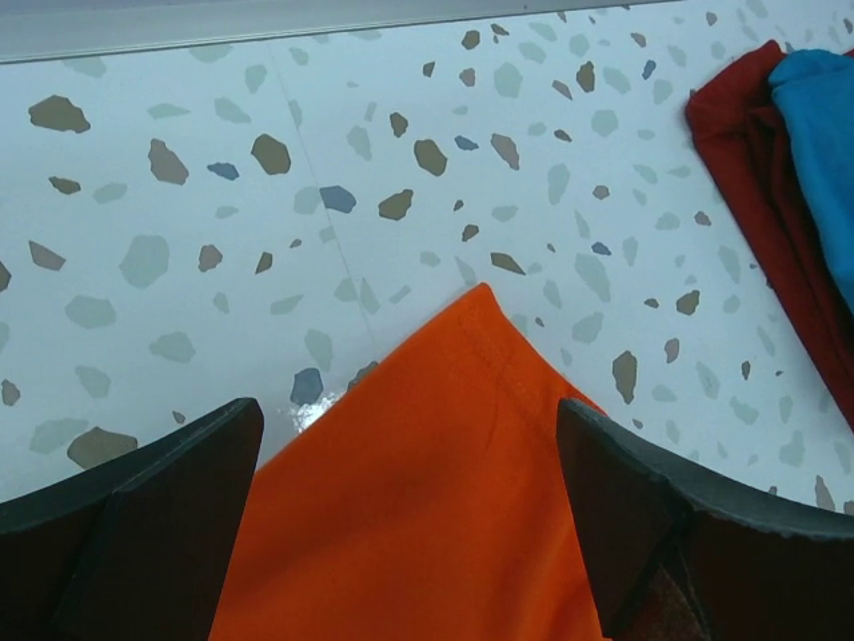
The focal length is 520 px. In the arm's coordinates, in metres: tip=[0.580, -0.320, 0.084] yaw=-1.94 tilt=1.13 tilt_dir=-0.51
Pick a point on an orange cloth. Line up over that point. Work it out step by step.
Orange cloth: pixel (410, 520)
Where the gripper would land: (368, 427)
Error right in the image: about 0.018 m
Error up in the image: about -0.036 m
Image right, in the arm's axes = (cos(yaw), sin(yaw)) = (cos(-1.94), sin(-1.94)) = (-0.361, -0.933)
Image up, in the arm's axes = (-sin(yaw), cos(yaw)) = (0.933, -0.361)
Move = error right * image right + error up * image up = 0.018 * (-0.361, -0.933) + (-0.036) * (0.933, -0.361) = (-0.040, -0.004) m
Target = tip + move = (0.580, -0.320) + (-0.040, -0.004) = (0.540, -0.324) m
Length of the move = sqrt((-0.040)^2 + (-0.004)^2) = 0.040 m
Lined up already (within 0.02 m)? 0.040 >= 0.02, so no
